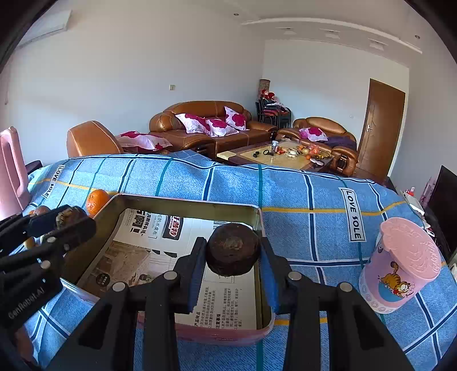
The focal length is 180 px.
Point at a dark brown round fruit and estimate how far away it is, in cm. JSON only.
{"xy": [233, 250], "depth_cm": 10.6}
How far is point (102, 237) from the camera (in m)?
0.181
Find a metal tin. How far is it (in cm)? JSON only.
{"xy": [183, 204], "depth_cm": 22.2}
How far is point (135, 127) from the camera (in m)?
2.071
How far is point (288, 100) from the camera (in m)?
3.575
